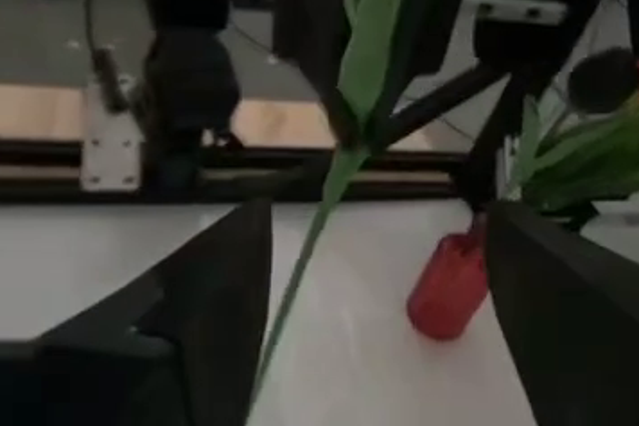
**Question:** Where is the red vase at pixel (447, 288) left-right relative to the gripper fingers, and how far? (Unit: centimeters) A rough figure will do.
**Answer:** Close to 9 cm right.

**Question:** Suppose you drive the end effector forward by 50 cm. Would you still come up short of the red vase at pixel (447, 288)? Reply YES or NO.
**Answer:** NO.

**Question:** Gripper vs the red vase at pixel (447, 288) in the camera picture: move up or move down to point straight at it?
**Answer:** Move the hand down.

